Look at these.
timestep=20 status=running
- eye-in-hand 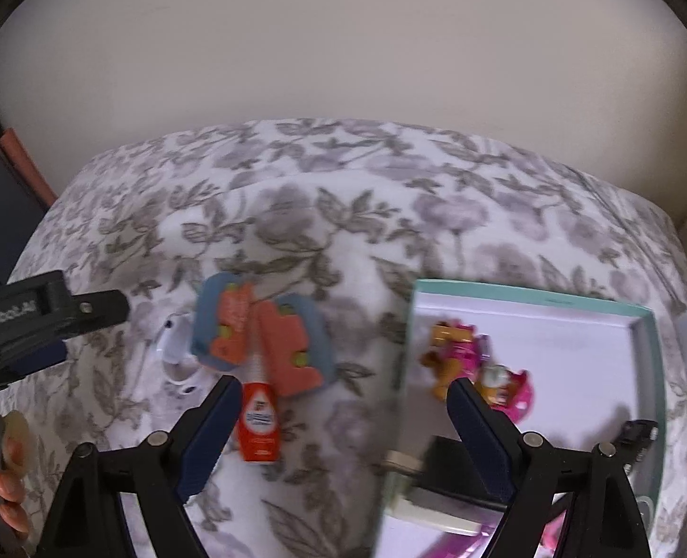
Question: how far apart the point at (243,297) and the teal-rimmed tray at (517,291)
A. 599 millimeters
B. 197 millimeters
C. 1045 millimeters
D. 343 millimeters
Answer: B

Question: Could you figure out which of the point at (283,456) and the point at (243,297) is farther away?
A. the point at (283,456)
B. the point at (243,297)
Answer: B

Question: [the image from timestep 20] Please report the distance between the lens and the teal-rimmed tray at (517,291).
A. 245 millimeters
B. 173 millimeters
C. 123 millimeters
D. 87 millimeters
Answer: B

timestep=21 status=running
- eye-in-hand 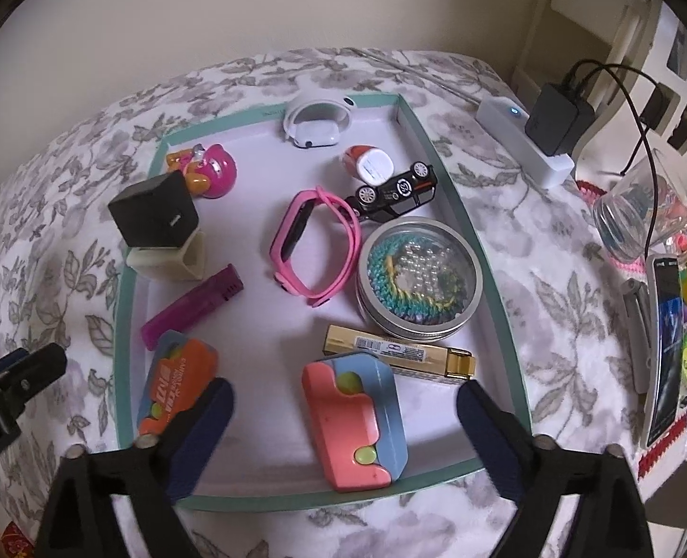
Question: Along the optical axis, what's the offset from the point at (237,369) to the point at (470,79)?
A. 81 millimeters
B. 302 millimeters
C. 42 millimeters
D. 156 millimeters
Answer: D

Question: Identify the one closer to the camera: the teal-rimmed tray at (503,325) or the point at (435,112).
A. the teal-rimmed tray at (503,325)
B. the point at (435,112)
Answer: A

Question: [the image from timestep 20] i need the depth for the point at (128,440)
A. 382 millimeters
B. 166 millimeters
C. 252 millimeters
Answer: B

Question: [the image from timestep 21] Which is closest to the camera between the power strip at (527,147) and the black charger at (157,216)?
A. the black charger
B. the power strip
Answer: A

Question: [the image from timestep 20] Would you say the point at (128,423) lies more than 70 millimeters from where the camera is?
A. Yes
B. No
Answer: A

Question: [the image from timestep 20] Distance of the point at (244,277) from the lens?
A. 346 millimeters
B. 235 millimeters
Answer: B

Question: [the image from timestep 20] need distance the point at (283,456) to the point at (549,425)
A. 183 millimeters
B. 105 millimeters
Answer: A

